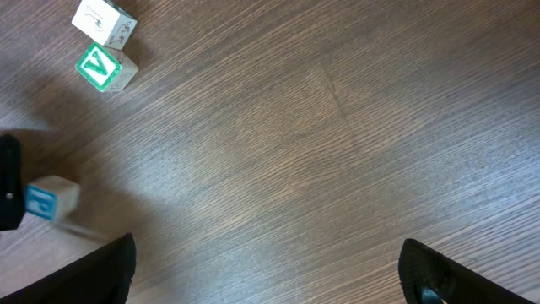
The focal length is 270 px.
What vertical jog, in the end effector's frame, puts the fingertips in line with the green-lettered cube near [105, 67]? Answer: It's 4.1 centimetres up.
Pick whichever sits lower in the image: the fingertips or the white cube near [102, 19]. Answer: In the image, the fingertips appear lower than the white cube near [102, 19].
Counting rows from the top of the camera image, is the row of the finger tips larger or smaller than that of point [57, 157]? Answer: The row number is larger for the finger tips.
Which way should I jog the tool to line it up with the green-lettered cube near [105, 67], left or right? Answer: I'm going with left.
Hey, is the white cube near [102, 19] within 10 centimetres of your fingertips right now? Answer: no
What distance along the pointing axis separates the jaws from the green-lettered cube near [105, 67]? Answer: About 15.9 centimetres, forward only.
